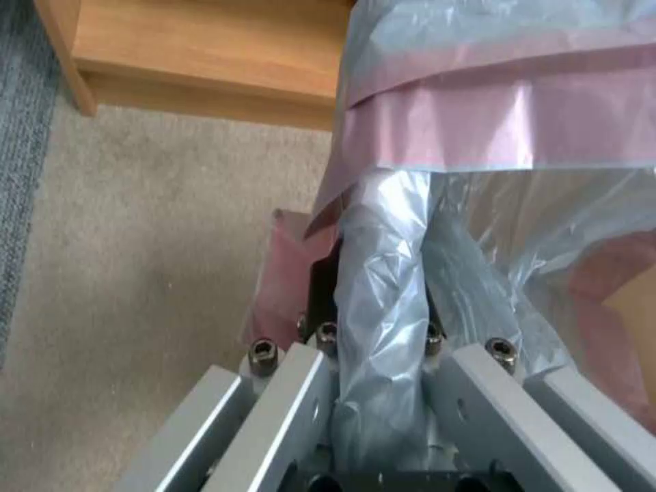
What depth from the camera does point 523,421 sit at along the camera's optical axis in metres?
0.07

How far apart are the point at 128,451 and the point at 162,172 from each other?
0.23 m

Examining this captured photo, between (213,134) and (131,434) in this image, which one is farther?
(213,134)

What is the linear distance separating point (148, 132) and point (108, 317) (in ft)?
0.58

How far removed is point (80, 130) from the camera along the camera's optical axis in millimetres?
398

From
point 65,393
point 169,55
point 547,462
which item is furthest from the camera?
point 169,55

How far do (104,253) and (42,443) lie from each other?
14.5cm

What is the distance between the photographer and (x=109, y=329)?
34.9cm

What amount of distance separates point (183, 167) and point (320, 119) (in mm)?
189

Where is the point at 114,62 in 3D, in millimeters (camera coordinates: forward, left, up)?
(360, 232, 150)

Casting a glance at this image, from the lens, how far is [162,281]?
37.7 centimetres

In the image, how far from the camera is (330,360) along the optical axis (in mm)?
100

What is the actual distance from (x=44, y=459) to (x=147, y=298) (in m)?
0.14

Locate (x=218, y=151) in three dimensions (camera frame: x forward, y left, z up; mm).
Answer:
(441, 145, 94)

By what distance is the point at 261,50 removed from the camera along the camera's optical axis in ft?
1.39

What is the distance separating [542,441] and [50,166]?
1.589 ft

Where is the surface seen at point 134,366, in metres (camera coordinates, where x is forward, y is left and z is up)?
(0.347, 0.202, -0.094)

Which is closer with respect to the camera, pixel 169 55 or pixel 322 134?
pixel 169 55

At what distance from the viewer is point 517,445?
67mm

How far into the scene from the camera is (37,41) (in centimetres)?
41.6

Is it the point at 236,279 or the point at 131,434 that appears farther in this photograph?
the point at 236,279

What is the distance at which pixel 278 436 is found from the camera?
0.226 feet

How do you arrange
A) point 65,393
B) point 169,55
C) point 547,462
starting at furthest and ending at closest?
point 169,55 > point 65,393 > point 547,462
